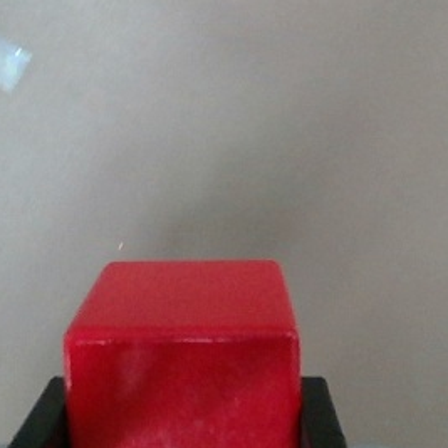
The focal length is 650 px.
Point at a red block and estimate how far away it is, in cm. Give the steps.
Pixel: (178, 400)
Edges: (66, 403), (301, 398)
Span in the image = sqrt((301 - 66)^2 + (403 - 398)^2) = 235 px
Real span: about 4.9 cm
Depth = focal length * real span / span in the image = 650 * 4.9 / 235 = 13.6 cm
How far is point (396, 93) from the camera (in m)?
0.43
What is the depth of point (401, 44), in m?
0.43
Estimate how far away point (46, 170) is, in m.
0.39
